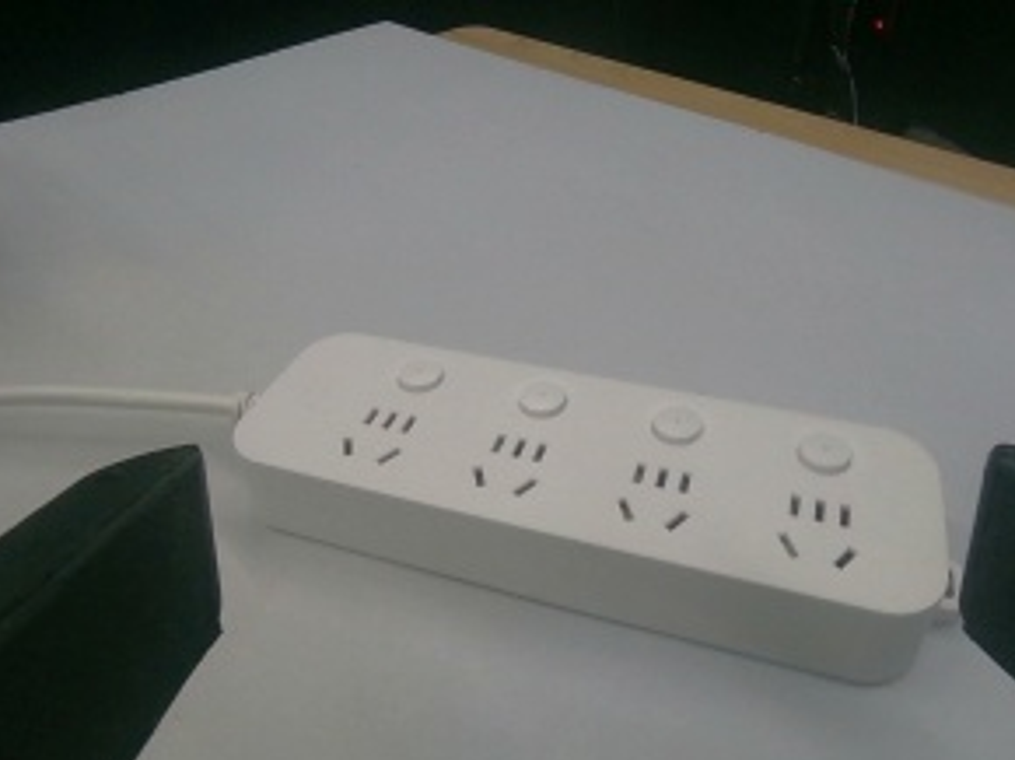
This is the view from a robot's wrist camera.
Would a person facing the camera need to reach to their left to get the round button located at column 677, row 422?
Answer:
yes
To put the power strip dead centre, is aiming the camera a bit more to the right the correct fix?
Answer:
yes
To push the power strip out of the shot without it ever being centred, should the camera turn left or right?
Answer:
left
